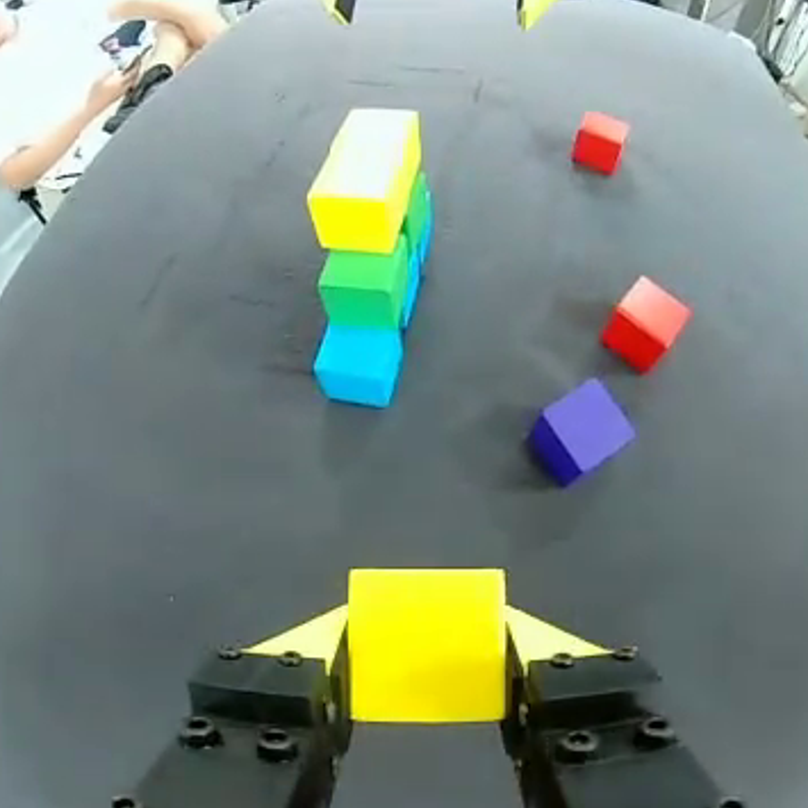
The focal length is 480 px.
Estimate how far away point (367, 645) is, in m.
0.09
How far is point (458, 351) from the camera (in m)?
0.23
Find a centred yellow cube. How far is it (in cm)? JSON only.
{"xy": [426, 627], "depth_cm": 9.8}
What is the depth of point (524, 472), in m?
0.21
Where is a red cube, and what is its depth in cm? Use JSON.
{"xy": [642, 328], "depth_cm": 20.2}
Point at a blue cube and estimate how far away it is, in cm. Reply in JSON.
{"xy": [360, 358], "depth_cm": 19.8}
